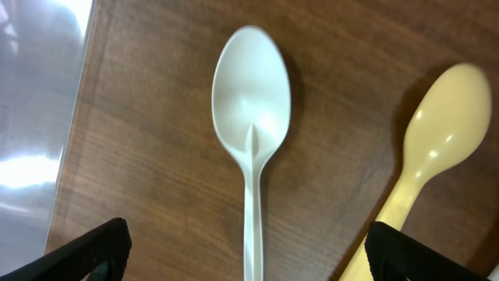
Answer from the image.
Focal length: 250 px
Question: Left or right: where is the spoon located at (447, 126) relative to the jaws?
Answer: right

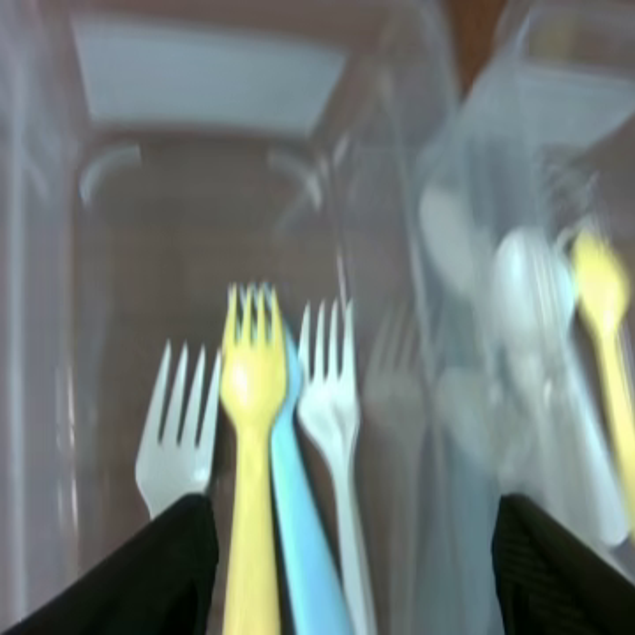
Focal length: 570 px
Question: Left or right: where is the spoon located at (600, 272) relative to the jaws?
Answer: right

